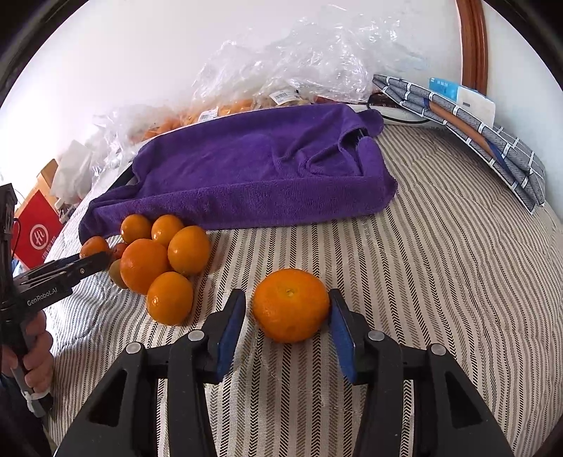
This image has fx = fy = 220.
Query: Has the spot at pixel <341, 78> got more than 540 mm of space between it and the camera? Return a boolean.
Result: false
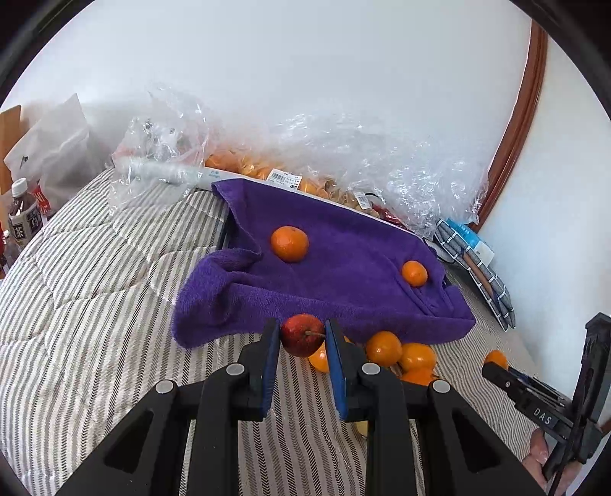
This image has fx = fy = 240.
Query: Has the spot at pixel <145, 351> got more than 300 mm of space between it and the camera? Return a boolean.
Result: false
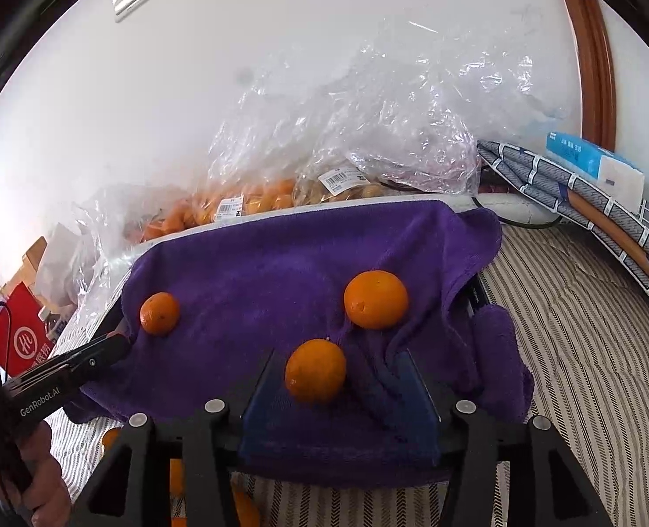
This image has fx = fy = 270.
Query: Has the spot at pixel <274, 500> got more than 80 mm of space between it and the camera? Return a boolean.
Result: true
